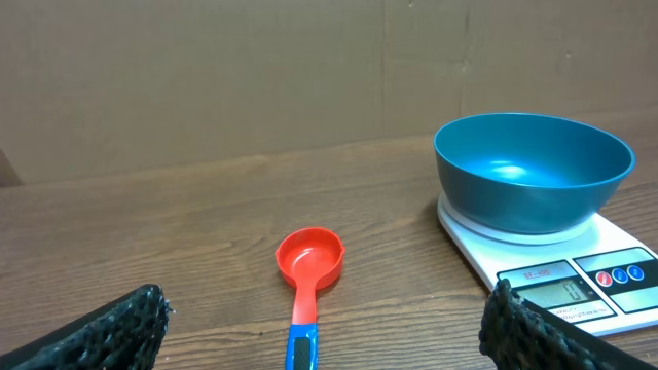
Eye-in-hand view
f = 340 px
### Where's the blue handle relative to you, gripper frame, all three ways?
21 mm to the left, then 147 mm down, then 107 mm forward

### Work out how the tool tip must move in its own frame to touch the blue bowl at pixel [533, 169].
235 mm to the right, then 79 mm down, then 283 mm forward

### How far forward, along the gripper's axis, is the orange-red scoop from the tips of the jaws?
210 mm

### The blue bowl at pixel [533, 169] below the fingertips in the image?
no

